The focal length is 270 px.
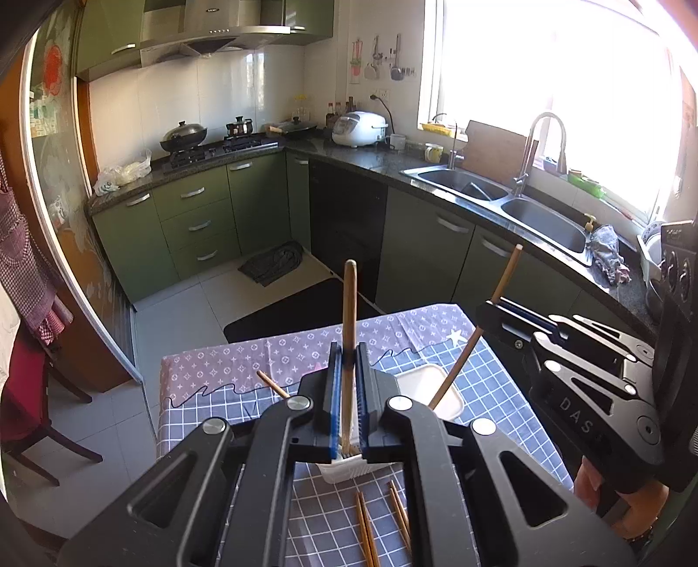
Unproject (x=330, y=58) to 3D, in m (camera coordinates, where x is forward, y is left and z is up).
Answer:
(1.451, 0.116, 1.676)

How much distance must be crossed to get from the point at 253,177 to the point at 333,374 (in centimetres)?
165.6

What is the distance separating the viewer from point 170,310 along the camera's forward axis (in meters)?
1.44

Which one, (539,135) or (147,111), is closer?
(539,135)

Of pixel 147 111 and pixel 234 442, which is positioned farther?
pixel 147 111

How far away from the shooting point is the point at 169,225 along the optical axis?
50.77 inches

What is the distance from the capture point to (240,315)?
4.775ft

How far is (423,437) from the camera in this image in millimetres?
64

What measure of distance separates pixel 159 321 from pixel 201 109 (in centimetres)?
148.2

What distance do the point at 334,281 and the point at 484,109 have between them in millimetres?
1361

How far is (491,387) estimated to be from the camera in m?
0.39

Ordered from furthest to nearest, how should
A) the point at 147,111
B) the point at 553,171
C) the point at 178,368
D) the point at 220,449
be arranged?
the point at 147,111, the point at 553,171, the point at 178,368, the point at 220,449

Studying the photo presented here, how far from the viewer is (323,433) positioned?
0.07 m

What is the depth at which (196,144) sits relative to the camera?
130.6 cm

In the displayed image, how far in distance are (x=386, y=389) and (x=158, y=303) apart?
1879mm

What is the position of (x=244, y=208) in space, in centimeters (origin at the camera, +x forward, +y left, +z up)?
(157.3, 64.9, 49.1)

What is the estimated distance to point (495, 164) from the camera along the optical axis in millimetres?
1039

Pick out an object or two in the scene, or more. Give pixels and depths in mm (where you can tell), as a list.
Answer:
- white tray (432, 386)
- white rice cooker (358, 128): 1317 mm
- wok (183, 135): 1167 mm
- table (227, 367): 411 mm
- double sink (541, 218): 874 mm
- dark counter (371, 164): 1108 mm
